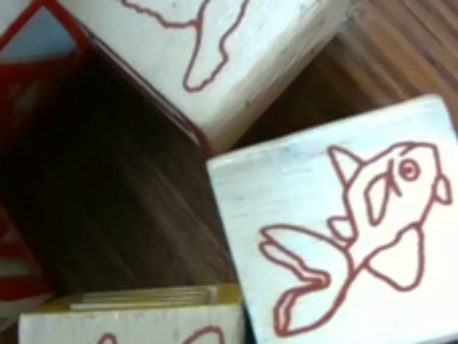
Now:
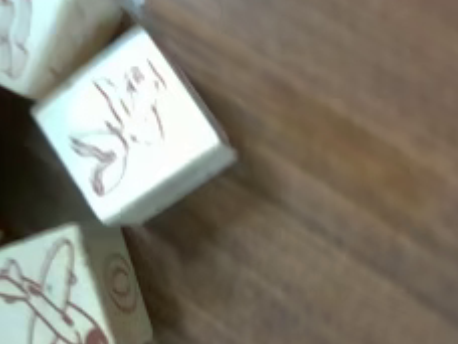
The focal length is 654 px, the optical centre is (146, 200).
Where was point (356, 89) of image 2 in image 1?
out of view
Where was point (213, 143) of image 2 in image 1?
out of view
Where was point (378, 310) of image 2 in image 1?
out of view
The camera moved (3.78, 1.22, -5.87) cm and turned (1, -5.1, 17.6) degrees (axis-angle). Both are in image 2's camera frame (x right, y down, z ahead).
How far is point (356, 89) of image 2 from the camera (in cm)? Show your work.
Same point in image 1: out of view, so can't triangulate
Estimated depth ≈ 15.3 cm
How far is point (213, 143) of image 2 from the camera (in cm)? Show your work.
Same point in image 1: out of view, so can't triangulate
Estimated depth ≈ 13.0 cm
